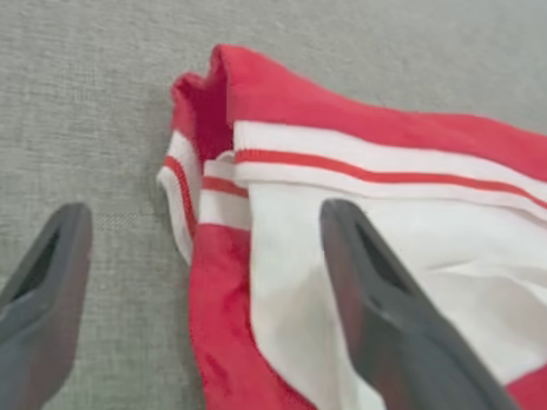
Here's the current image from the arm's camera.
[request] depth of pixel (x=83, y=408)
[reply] Estimated at 12.7 centimetres.
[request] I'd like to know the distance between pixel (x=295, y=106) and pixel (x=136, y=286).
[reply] My estimate is 7.1 centimetres.
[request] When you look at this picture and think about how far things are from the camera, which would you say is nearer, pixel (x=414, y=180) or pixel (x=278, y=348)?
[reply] Pixel (x=278, y=348) is closest.
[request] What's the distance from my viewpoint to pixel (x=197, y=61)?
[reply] Pixel (x=197, y=61) sits about 19.2 centimetres away.
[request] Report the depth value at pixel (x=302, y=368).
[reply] The camera is 14.4 centimetres from pixel (x=302, y=368).
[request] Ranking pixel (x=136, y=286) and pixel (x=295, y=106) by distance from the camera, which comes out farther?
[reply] Pixel (x=295, y=106) is farther.
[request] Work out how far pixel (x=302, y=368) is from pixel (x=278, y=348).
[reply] About 0.7 centimetres, straight-line.
